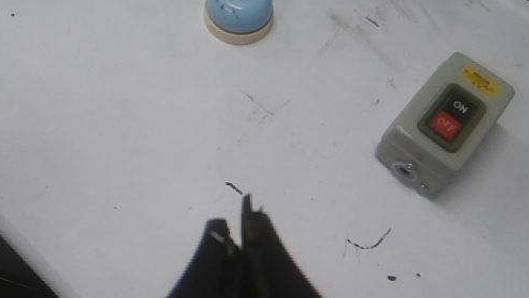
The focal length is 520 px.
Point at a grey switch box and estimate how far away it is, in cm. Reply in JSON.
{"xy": [442, 126], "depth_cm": 37.5}
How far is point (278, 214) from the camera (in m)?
0.39
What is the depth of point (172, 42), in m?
0.46
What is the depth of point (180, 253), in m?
0.37
